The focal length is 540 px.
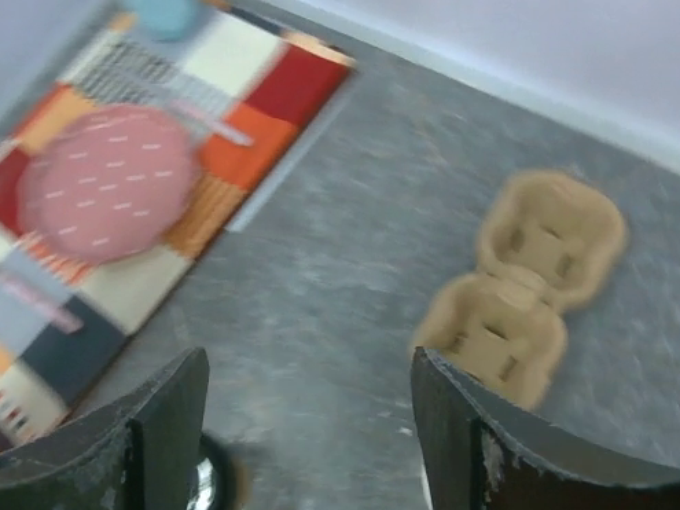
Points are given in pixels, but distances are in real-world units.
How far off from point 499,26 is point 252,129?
275 mm

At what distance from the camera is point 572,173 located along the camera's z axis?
54.2cm

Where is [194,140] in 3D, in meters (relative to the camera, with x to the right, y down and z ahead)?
(-0.163, -0.127, 0.601)

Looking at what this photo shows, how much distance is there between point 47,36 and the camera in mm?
733

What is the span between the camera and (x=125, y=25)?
0.680 metres

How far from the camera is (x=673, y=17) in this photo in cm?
45.5

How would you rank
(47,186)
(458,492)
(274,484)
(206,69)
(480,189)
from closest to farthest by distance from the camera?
(458,492) → (274,484) → (480,189) → (47,186) → (206,69)

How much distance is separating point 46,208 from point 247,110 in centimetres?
24.7

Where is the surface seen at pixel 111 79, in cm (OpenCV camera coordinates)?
(-27.7, -21.3, 64.9)

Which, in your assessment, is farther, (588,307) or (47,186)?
(47,186)

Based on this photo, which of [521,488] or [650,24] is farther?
[650,24]

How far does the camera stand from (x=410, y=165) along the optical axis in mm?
565

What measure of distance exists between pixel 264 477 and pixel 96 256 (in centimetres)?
28.4

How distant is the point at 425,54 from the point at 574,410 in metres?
0.405

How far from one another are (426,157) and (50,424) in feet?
1.493

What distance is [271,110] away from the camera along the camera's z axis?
23.73 inches

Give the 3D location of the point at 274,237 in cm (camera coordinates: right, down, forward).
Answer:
(-6.8, -1.8, 54.9)

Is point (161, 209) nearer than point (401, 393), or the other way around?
point (401, 393)

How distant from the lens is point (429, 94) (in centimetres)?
59.6

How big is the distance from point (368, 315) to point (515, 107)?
272mm

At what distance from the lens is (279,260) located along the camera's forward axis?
53.8cm

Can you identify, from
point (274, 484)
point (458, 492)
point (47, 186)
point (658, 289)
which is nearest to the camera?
point (458, 492)

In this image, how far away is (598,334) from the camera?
1.573 ft
